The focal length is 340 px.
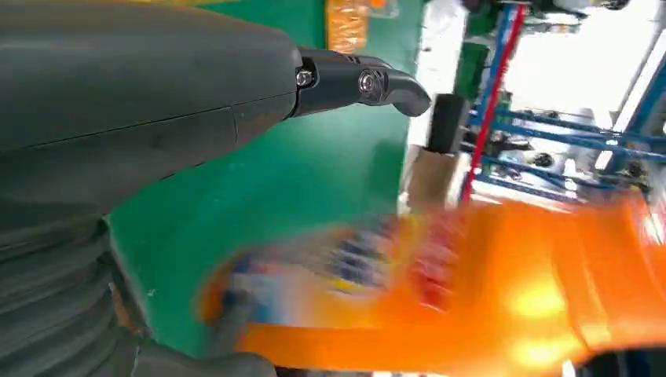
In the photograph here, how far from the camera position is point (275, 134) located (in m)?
0.434

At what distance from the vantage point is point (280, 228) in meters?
0.506

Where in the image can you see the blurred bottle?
(471, 298)
